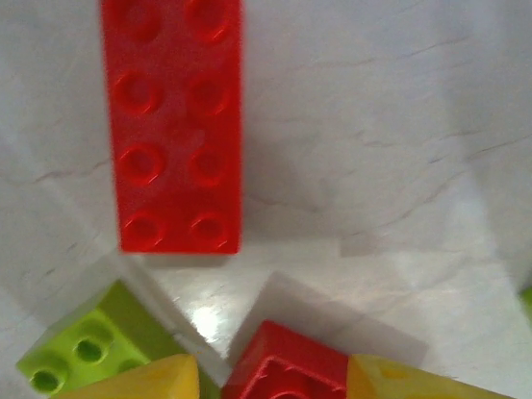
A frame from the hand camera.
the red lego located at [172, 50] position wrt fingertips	Left: 0.9 inches, up: 2.8 inches, forward: 1.0 inches.
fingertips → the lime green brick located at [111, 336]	1.8 inches.
